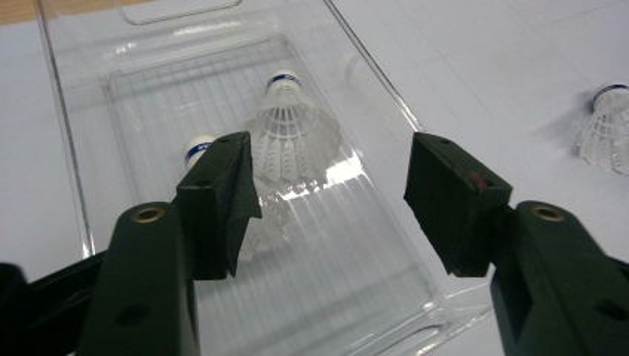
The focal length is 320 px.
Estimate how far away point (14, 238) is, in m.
0.186
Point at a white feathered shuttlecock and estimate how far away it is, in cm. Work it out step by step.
Location: (295, 131)
Edge pixels: (288, 69), (299, 177)
Apparent size = √((299 − 288)² + (177 − 69)²) = 109 px
Physical size ≈ 7.7 cm
Distance = focal length × physical size / apparent size = 320 × 7.7 / 109 = 22.6 cm
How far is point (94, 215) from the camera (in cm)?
19.7
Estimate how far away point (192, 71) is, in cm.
25.7
